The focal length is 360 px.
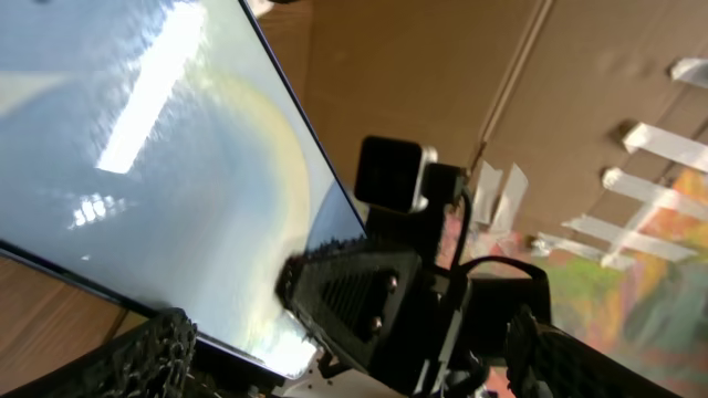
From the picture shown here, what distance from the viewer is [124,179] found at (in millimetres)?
75

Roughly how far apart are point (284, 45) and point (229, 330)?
0.65 meters

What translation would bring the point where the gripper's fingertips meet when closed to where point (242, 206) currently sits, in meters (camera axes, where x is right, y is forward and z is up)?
(-0.032, 0.010, 0.032)

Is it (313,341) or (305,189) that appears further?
(313,341)

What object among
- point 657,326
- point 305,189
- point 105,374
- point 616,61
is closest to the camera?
point 105,374

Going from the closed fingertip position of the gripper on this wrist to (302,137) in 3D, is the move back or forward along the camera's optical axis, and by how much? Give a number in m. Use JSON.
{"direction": "forward", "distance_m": 0.024}

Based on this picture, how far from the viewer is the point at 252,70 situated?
95 mm

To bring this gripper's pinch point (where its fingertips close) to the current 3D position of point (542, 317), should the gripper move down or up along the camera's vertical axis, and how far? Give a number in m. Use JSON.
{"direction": "down", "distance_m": 0.042}

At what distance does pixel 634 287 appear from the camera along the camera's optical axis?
3.323ft

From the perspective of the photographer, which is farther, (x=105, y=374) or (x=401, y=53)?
(x=401, y=53)

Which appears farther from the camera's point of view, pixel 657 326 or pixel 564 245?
pixel 657 326

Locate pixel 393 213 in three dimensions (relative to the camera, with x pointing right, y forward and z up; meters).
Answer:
(0.024, 0.226, -0.009)

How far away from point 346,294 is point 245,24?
0.11 meters

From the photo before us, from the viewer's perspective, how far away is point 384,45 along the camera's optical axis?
2.549 feet

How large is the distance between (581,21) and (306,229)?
78.4cm

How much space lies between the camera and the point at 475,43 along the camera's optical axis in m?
0.74

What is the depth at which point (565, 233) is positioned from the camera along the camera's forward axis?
3.126 feet

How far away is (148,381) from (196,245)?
3.3 cm

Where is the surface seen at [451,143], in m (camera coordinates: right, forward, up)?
(0.235, 0.871, 0.138)

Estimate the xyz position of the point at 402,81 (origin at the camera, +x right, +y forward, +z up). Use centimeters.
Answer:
(10.7, 81.2, 26.9)

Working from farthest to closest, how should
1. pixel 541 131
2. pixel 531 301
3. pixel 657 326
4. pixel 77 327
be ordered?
pixel 657 326
pixel 541 131
pixel 77 327
pixel 531 301

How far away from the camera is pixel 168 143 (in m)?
0.08

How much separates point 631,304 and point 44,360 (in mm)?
1324

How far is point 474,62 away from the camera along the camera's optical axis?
0.76 metres

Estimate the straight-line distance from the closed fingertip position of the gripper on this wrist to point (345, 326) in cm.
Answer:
7.2

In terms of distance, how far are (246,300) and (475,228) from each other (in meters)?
0.96

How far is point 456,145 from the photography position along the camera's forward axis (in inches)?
34.33
